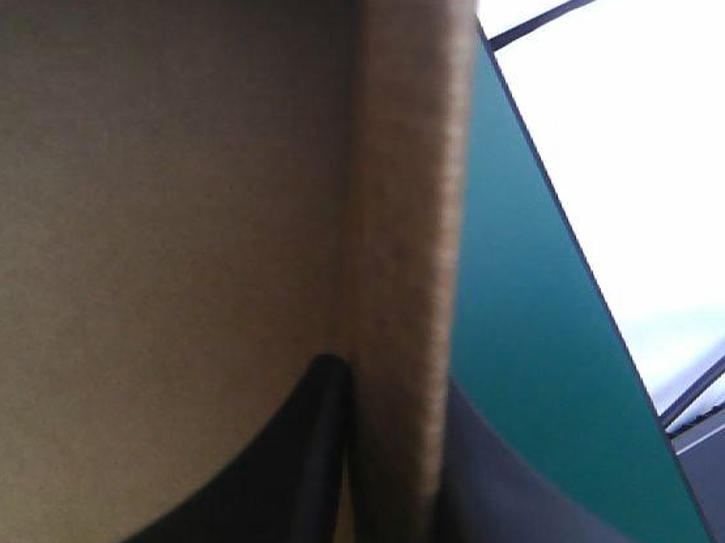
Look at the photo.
From the camera's point of view, is the point at (123, 475) more than 40 cm away?
nope
What's the depth to the point at (97, 456)?
roughly 16.3 cm
Who's farther from the camera here, the point at (43, 426) or the point at (470, 423)?
the point at (43, 426)
Quick one: how much further out is the point at (655, 294) than the point at (65, 411)?
roughly 15.6 cm
Camera distance of the point at (200, 90)?
roughly 14.0 cm
